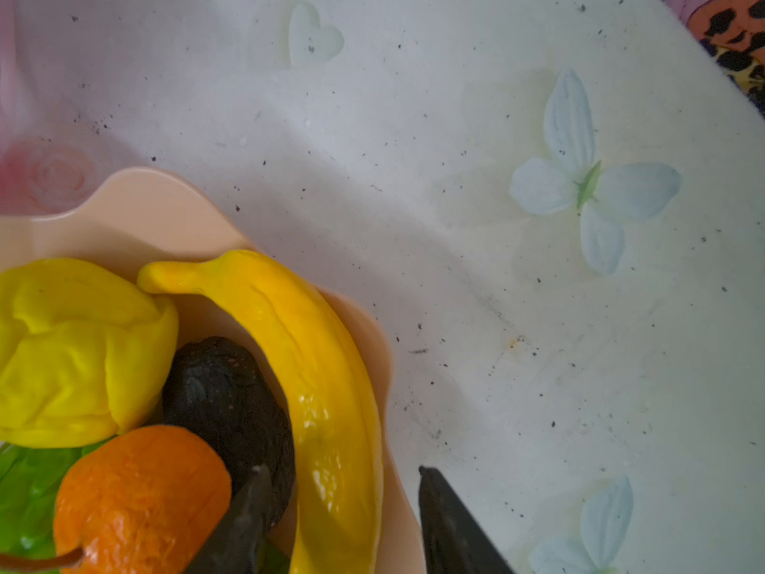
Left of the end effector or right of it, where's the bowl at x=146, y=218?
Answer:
left
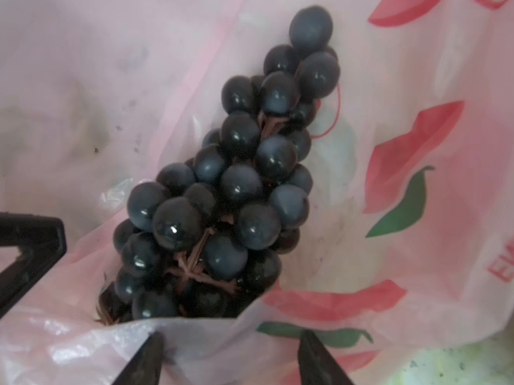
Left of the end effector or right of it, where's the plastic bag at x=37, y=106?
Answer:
left
